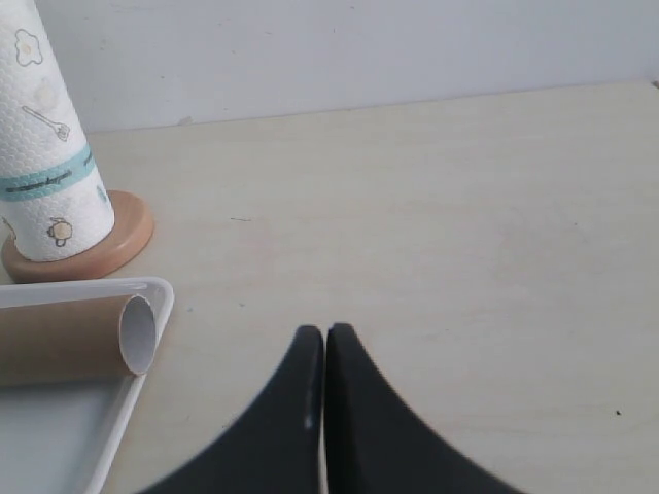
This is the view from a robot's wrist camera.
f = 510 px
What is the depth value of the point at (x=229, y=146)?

roughly 24.2 inches

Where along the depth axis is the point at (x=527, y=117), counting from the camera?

roughly 23.0 inches

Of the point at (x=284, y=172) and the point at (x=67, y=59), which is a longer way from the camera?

the point at (x=67, y=59)

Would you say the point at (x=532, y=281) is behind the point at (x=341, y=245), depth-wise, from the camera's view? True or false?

false

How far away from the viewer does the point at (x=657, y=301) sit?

roughly 13.5 inches

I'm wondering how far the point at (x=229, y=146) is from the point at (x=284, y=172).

roughly 4.2 inches

